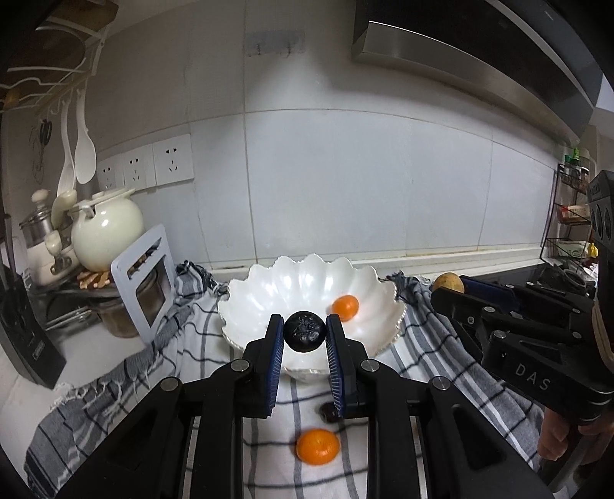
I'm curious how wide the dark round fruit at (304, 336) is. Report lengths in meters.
That'd be about 0.022 m.

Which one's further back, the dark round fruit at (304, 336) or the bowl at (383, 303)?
Farther: the bowl

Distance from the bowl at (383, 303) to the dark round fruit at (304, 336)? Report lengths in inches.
I'd say 11.8 in.

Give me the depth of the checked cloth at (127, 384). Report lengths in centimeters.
Maybe 24.8 cm.

